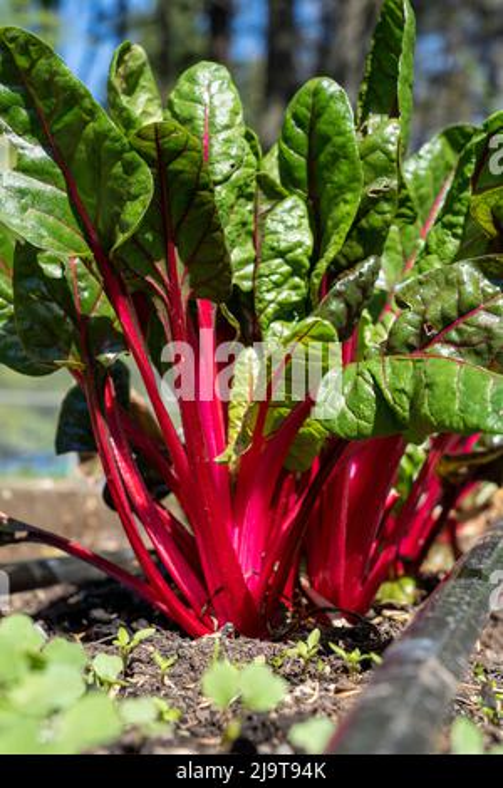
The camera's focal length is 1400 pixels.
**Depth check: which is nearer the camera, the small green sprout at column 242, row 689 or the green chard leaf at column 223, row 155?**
the small green sprout

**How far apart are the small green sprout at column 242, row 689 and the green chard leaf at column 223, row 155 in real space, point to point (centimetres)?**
32.5 cm

